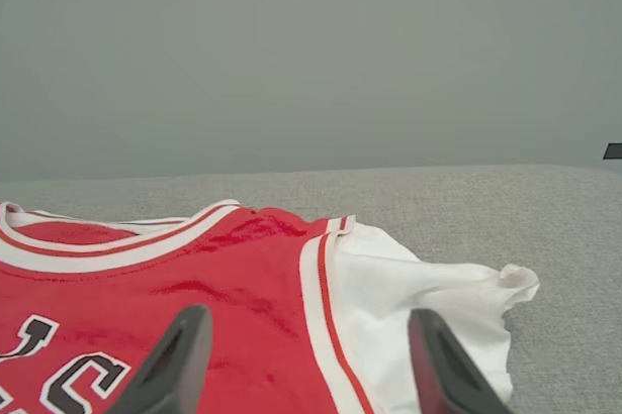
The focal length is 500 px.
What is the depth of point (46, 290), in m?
0.245
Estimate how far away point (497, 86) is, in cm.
51.8
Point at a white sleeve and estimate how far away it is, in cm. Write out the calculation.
Position in the image: (376, 281)
Edges: (312, 347), (536, 277)
Size in pixels = √((536 − 312)² + (347 − 277)²) = 235 px
Actual size ≈ 10.6 cm
Depth = focal length × actual size ÷ size in pixels = 500 × 10.6 ÷ 235 = 22.6 cm
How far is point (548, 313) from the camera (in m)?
0.244
